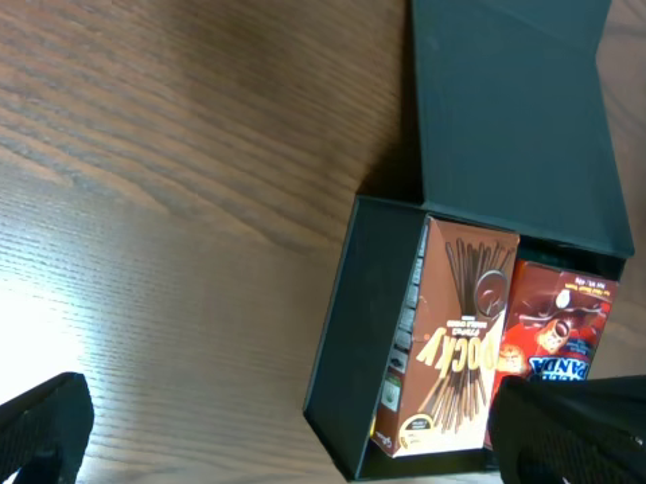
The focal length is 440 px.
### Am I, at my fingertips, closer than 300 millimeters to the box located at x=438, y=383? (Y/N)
Y

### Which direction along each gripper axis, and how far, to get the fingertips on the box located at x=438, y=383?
right: 95 millimeters / down: 128 millimeters / forward: 137 millimeters

